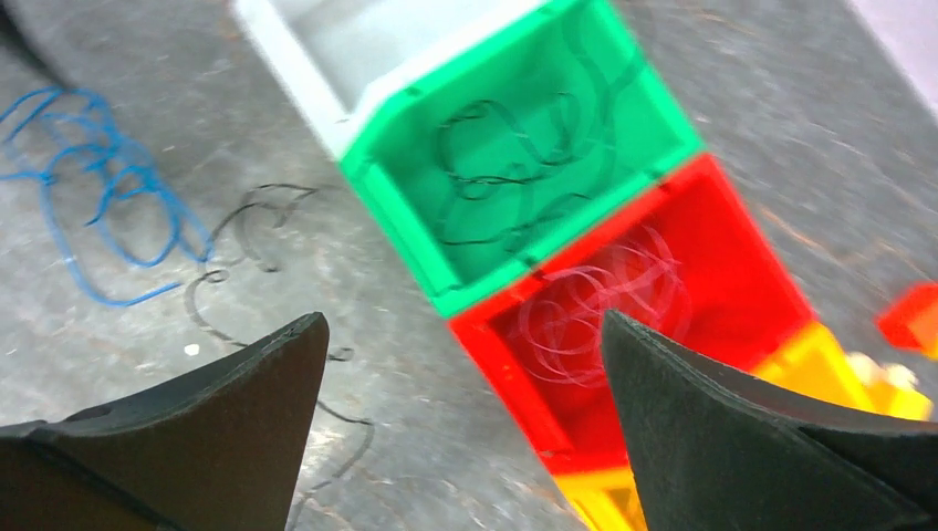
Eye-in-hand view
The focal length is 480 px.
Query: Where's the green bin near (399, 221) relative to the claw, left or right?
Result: I'd say left.
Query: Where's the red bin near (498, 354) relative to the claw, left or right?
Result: I'd say right.
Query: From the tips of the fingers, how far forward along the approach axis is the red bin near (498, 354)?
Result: 0.061 metres along the approach axis.
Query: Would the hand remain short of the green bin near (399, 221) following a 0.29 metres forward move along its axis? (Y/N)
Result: N
